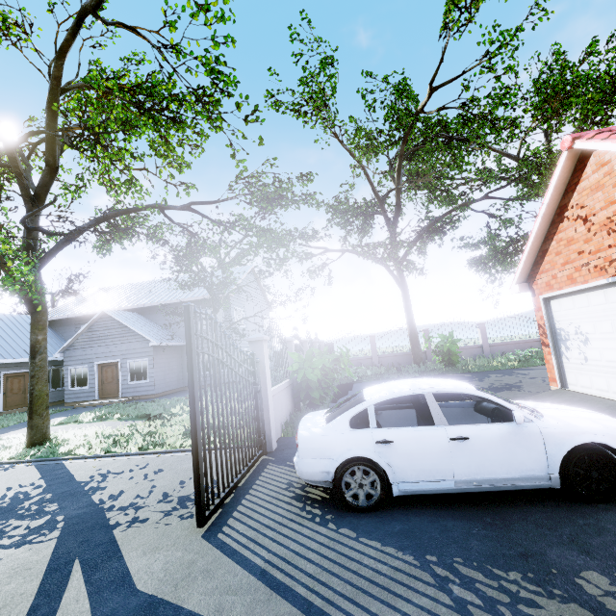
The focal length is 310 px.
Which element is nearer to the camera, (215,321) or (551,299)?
(215,321)

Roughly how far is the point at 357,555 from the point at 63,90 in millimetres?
13133

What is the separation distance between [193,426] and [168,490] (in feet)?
7.41

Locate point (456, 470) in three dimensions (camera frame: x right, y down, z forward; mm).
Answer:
(1862, 2031, 3857)

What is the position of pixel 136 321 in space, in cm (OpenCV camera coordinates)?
(-1099, 89, 1970)

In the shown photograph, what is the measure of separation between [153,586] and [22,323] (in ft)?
83.6

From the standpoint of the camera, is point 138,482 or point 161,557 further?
point 138,482

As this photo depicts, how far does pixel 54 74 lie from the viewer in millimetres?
8492

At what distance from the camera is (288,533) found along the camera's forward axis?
369cm

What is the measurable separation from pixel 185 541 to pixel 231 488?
1084 millimetres

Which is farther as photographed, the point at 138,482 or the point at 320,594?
the point at 138,482

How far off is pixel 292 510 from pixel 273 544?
28.2 inches

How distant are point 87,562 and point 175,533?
0.94m

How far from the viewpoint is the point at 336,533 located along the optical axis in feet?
11.8

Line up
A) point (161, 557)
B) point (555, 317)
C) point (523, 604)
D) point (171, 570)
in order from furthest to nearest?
1. point (555, 317)
2. point (161, 557)
3. point (171, 570)
4. point (523, 604)

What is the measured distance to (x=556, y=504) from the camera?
367 cm

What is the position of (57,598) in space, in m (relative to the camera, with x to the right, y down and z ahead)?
(-2.49, 2.88, 3.06)

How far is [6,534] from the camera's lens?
174 inches

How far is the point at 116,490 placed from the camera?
18.4 feet

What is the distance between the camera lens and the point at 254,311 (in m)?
26.2

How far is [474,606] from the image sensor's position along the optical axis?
244cm

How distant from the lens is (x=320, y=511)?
13.5 ft

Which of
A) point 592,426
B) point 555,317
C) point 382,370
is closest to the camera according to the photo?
point 592,426
